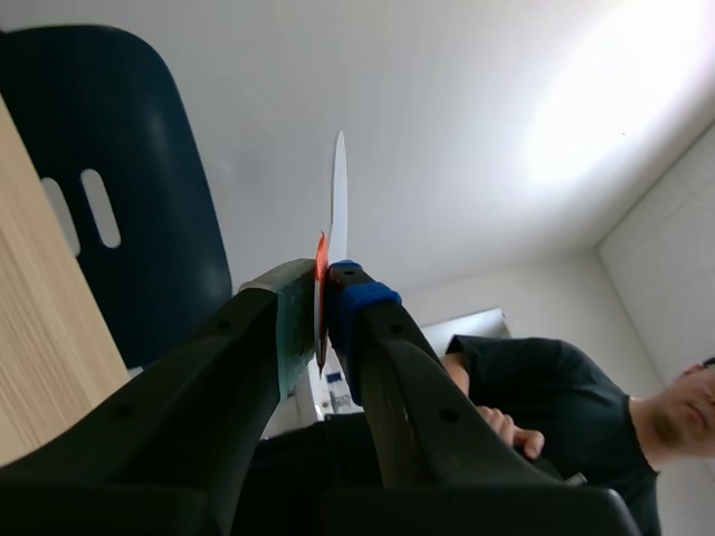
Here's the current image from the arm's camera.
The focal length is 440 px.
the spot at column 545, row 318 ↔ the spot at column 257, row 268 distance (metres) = 1.69
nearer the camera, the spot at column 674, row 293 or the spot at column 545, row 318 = spot at column 674, row 293
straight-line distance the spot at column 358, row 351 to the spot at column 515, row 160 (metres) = 1.69
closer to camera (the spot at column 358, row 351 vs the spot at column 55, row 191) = spot at column 358, row 351
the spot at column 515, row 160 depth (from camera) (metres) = 1.65
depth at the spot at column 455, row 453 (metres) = 0.06
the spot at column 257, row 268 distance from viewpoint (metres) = 1.93
